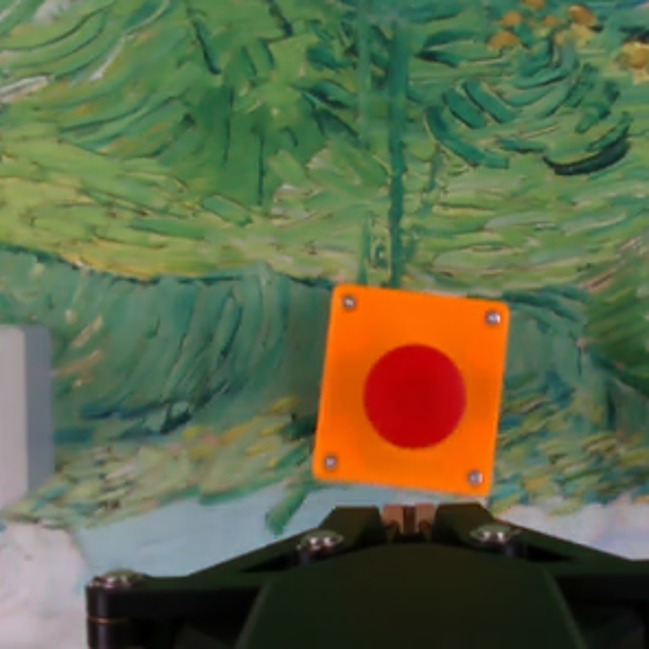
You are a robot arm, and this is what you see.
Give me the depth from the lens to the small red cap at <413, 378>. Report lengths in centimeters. 37.7 cm.
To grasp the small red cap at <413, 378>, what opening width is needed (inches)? 1.5 in.
